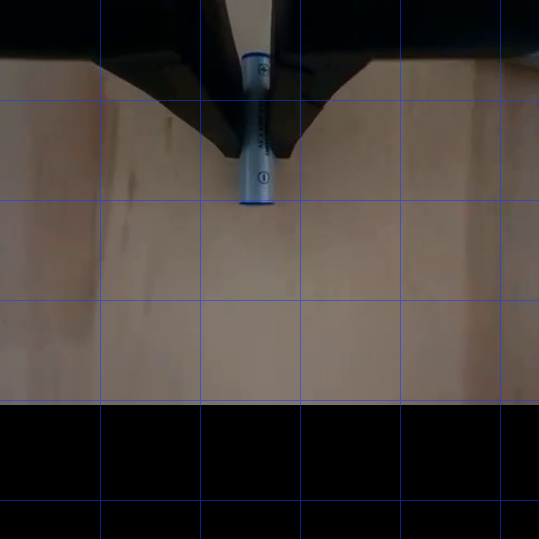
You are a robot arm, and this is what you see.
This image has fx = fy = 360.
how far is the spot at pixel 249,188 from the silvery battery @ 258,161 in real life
0.007m
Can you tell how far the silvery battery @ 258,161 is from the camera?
0.087m
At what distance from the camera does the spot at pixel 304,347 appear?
0.083m
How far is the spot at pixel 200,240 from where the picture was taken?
0.088m
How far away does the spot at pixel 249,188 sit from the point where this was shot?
0.087m
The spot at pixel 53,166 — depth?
0.094m
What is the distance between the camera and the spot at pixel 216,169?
0.090m
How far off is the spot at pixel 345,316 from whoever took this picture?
0.083m
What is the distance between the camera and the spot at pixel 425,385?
0.080m
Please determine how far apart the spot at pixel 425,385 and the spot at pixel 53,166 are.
0.103m
